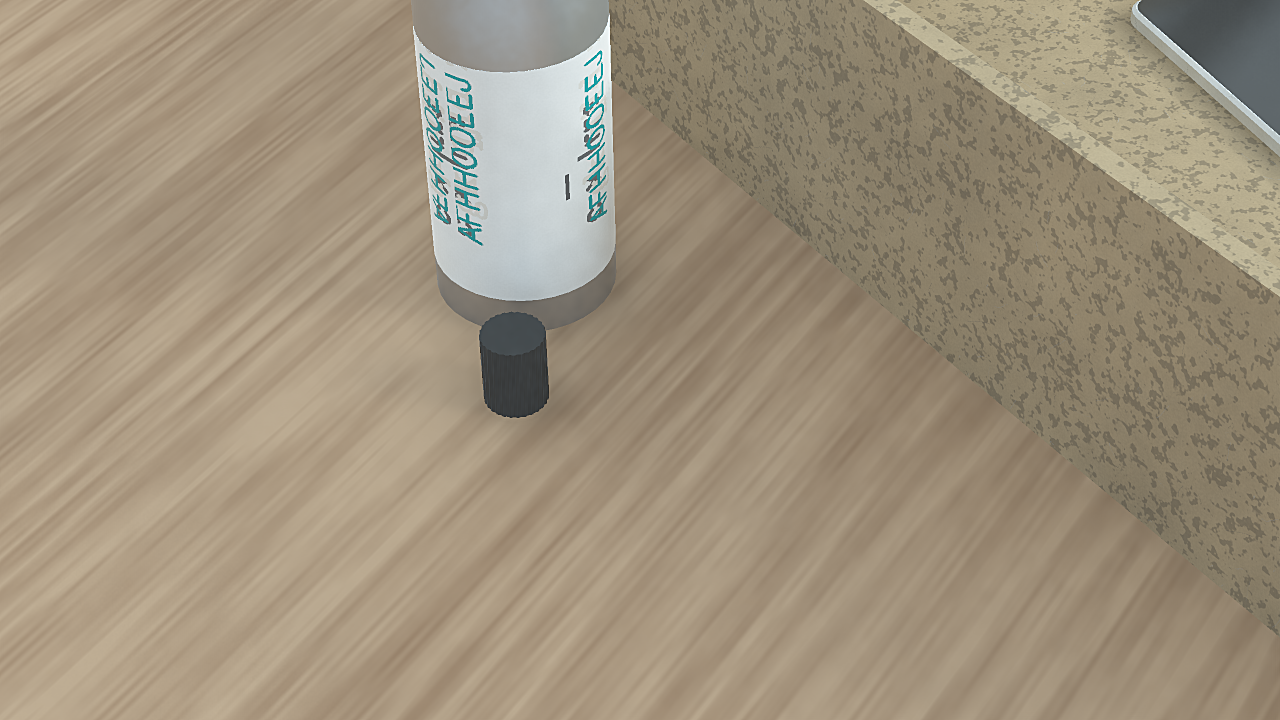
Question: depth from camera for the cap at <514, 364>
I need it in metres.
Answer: 0.791 metres

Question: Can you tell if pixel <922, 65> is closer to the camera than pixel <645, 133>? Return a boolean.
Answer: True

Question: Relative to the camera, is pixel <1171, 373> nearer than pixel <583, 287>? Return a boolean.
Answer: True

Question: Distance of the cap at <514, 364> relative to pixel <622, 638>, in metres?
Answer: 0.110 metres

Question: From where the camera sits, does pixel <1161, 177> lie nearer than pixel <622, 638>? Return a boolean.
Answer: False

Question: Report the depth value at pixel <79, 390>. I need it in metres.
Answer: 0.821 metres

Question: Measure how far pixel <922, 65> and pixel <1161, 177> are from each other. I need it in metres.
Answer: 0.171 metres

